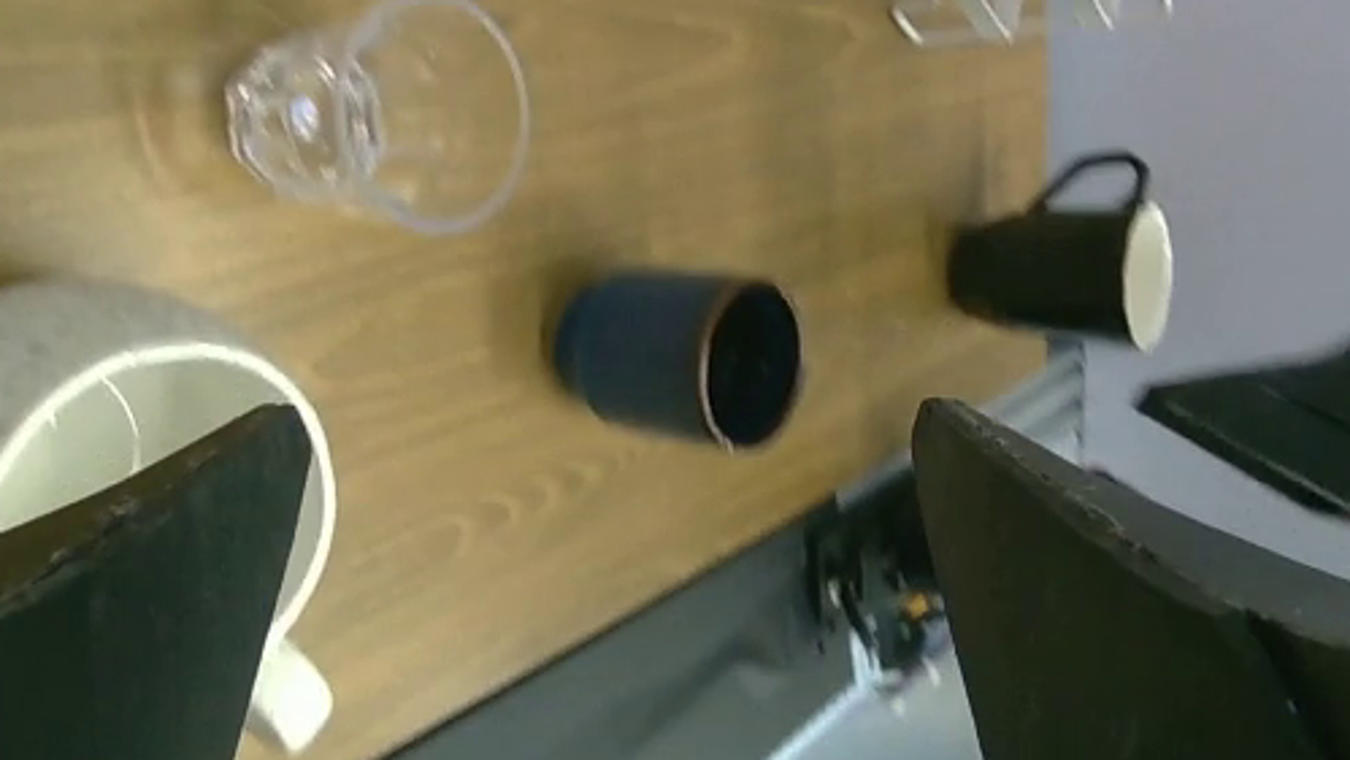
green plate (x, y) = not in frame
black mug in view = yes
